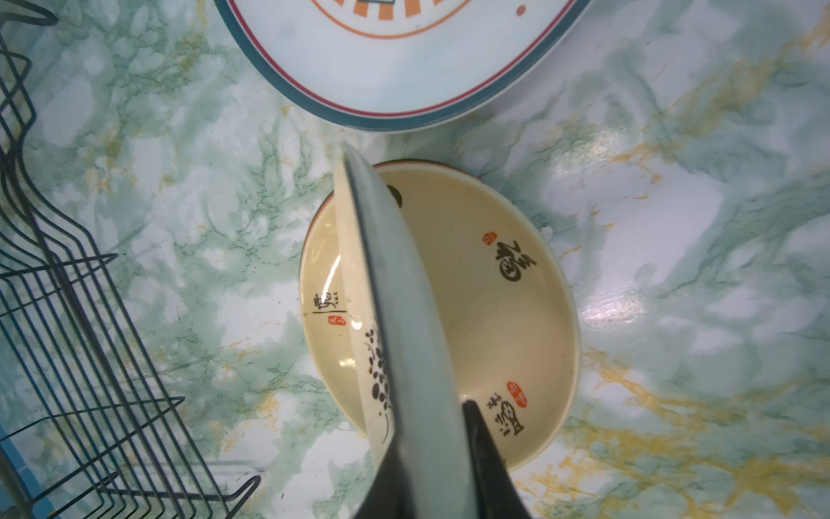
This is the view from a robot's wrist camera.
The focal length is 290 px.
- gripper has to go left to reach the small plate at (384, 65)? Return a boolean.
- True
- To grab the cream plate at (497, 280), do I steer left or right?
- Right, I think.
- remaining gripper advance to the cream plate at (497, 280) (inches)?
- 2.2 inches ahead.
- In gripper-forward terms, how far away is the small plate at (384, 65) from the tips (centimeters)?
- Close to 8.1 centimeters.
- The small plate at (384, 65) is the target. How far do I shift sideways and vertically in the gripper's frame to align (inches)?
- Move the gripper 0.8 inches to the left and 3.9 inches up.
